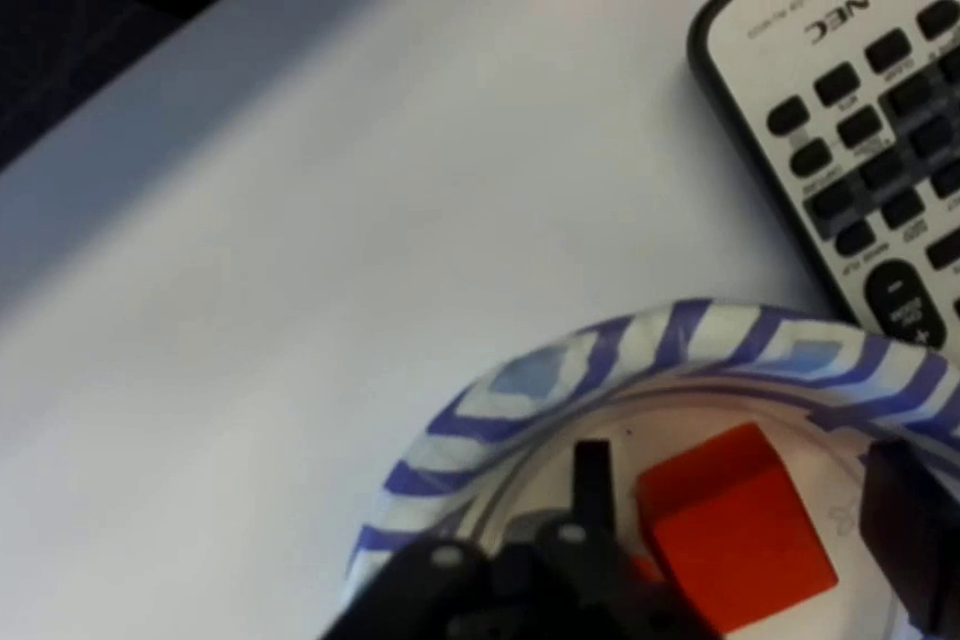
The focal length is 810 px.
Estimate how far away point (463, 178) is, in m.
0.17
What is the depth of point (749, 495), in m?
0.17
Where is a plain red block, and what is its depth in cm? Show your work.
Location: (727, 526)
Endpoints: (689, 450), (769, 614)
Size in pixels = √((769 − 689)² + (614 − 450)²) = 182 px
Actual size ≈ 3.9 cm
Depth = focal length × actual size ÷ size in pixels = 810 × 3.9 ÷ 182 = 17.4 cm
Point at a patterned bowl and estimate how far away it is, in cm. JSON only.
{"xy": [697, 366], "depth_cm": 14.7}
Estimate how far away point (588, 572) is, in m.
0.11
